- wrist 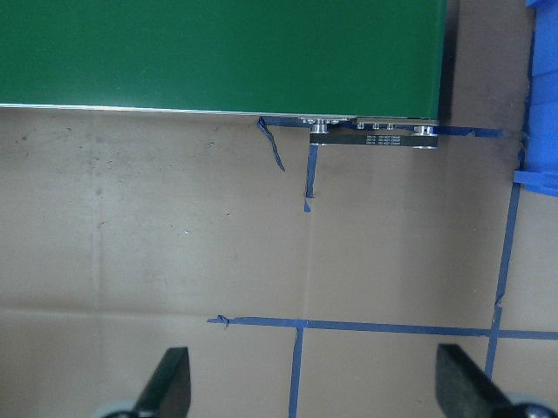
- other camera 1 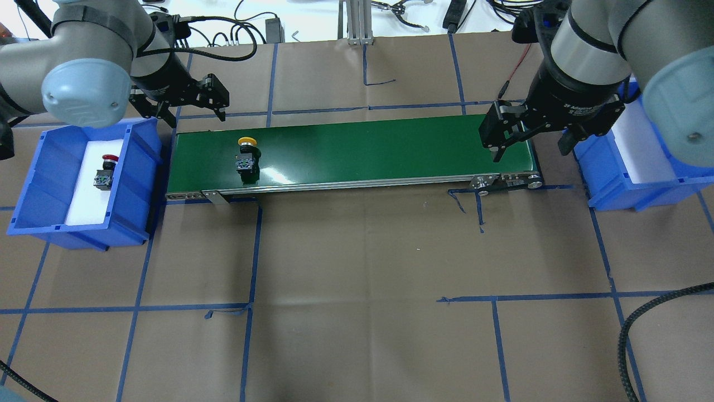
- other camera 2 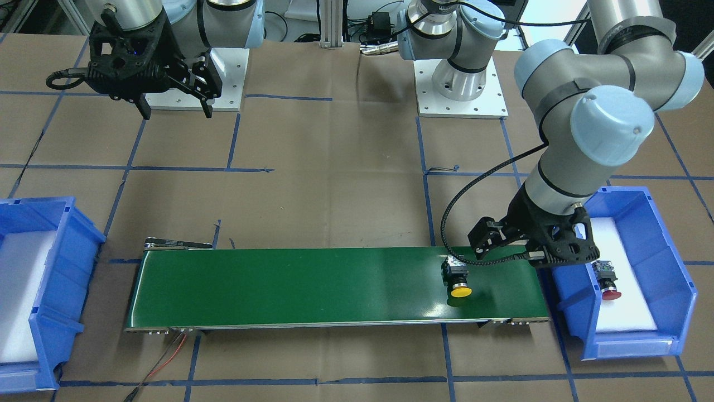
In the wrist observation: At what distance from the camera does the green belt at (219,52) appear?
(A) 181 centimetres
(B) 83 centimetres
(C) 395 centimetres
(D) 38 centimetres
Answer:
D
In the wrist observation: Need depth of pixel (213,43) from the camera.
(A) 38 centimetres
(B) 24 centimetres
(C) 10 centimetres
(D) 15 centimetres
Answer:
A
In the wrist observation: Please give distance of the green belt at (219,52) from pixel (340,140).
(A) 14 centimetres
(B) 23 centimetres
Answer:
A
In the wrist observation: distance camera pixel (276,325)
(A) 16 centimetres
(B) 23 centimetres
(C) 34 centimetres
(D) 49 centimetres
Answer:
D
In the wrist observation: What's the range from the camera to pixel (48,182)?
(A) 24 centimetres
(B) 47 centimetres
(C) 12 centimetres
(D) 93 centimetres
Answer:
B
